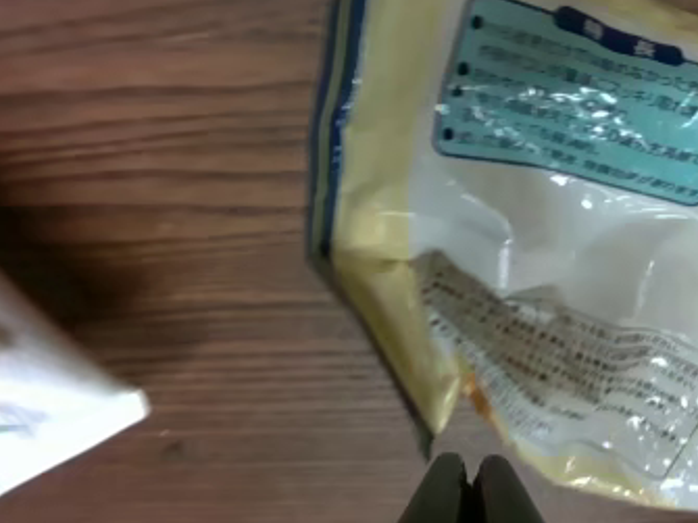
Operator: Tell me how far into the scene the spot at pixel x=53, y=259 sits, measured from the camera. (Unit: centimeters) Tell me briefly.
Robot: 20.7 cm or so.
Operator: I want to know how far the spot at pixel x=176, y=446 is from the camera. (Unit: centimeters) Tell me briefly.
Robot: The spot at pixel x=176, y=446 sits about 23.0 cm away.
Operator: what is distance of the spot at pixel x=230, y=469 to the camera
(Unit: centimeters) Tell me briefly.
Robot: Around 23.0 cm.
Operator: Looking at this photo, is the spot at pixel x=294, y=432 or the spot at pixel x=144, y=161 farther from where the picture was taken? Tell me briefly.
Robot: The spot at pixel x=294, y=432 is the farther one.
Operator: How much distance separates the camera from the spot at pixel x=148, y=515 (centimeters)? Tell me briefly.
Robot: Roughly 24.5 cm.
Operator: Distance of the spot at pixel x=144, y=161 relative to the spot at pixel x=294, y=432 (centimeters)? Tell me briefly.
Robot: Close to 9.3 cm.
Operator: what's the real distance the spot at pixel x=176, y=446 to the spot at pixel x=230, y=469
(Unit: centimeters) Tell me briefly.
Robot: roughly 1.9 cm
